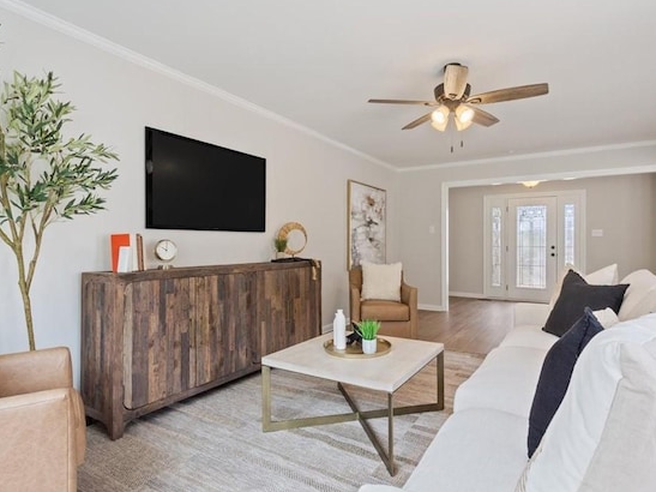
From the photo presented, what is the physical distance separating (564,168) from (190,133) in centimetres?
478

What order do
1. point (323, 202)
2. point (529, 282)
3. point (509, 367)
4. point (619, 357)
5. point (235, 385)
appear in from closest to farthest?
point (619, 357) → point (509, 367) → point (235, 385) → point (323, 202) → point (529, 282)

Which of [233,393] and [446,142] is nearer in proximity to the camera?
[233,393]

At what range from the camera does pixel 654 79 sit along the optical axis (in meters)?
2.88

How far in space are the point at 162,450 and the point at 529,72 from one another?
3459 millimetres

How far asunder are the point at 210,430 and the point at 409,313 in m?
2.27

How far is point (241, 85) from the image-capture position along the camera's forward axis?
3.16m

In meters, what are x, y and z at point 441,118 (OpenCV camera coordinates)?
(0.87, -0.97, 2.85)

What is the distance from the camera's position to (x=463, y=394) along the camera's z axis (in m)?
1.64

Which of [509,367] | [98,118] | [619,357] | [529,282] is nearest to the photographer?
[619,357]

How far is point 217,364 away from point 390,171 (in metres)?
4.42

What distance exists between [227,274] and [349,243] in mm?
2545

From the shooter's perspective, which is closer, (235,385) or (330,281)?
(235,385)

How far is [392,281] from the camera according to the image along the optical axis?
168 inches

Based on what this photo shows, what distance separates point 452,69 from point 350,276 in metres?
2.45

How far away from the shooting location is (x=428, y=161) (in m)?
5.83

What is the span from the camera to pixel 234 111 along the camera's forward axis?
11.3 feet

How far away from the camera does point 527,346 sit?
2.28 m

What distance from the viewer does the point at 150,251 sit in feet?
9.17

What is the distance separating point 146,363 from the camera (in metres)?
2.32

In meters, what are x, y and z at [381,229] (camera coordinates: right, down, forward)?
(0.85, -0.26, 5.96)

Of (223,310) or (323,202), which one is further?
(323,202)

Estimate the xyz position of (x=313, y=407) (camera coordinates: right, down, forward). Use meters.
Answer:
(-0.09, 1.06, 2.53)
